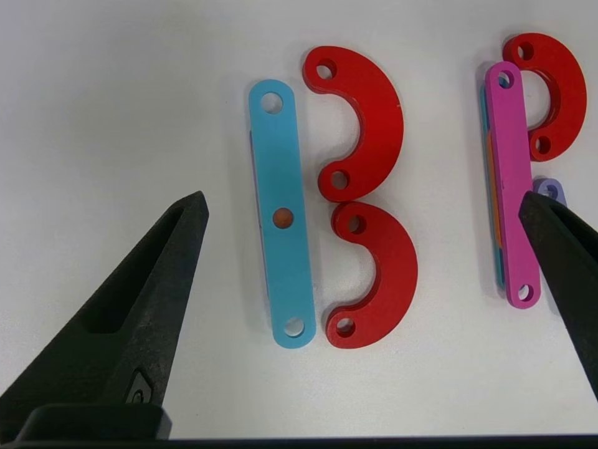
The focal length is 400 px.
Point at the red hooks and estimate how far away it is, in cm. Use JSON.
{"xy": [371, 125], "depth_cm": 19.2}
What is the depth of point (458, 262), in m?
0.217
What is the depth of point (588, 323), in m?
0.087
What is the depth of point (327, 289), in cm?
19.9
